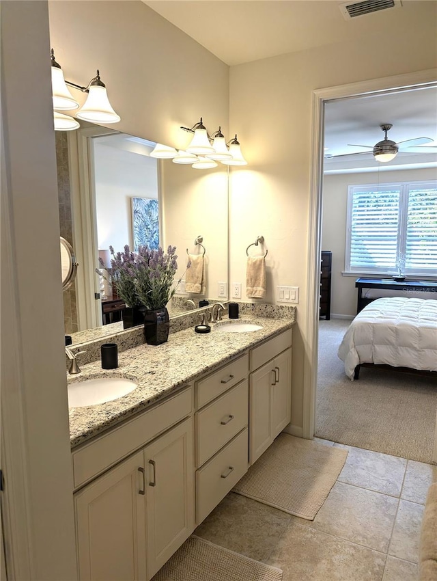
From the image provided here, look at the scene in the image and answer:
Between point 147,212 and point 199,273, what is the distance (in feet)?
2.23

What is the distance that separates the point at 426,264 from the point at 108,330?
235 inches

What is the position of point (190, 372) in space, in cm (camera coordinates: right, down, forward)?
(-12, 36, 179)

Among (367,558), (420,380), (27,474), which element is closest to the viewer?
(27,474)

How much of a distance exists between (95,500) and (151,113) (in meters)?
1.98

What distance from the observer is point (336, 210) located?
713cm

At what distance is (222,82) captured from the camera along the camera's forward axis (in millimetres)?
2934

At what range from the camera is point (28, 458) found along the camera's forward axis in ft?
3.17

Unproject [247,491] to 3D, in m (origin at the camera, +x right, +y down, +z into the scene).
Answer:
(0.17, 1.18, 2.41)

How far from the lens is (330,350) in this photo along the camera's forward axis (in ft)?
17.3

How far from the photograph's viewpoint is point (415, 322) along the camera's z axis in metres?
4.07

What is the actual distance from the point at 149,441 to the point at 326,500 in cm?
132

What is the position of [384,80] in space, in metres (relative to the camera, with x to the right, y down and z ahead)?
(1.02, -1.28, 2.49)

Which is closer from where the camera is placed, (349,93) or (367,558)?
(367,558)

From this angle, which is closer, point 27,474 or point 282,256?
point 27,474

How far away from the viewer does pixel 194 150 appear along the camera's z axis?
2.58 meters

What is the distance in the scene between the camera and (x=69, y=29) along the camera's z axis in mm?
1772

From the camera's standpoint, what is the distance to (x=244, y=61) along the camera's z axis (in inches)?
114

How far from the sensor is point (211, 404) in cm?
197

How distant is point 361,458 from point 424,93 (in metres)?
2.99

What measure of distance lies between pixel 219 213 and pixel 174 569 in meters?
2.20

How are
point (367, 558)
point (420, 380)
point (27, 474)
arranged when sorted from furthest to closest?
point (420, 380), point (367, 558), point (27, 474)

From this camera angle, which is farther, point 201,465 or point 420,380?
point 420,380
